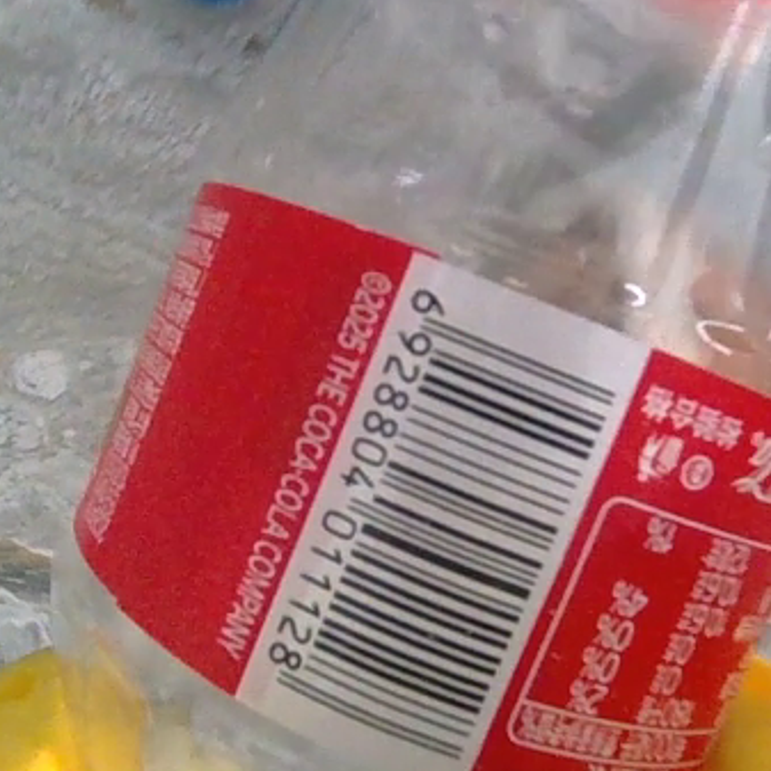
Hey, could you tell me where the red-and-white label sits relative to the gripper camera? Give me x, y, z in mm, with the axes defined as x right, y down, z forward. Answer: (7, 12, 63)
